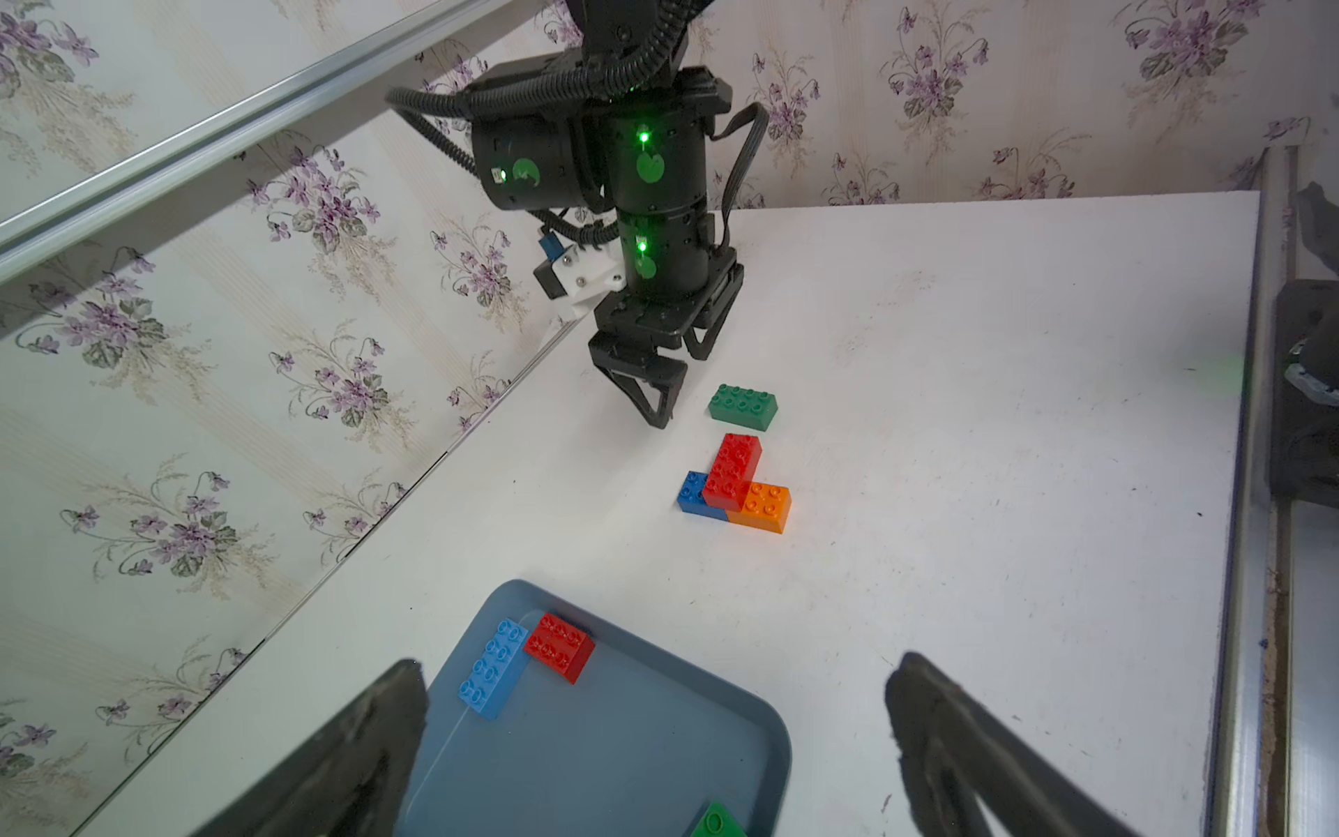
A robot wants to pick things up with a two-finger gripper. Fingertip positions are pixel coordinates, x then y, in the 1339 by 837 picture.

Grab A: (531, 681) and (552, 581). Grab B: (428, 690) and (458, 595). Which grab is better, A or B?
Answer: A

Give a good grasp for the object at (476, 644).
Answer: [[553, 688], [575, 596]]

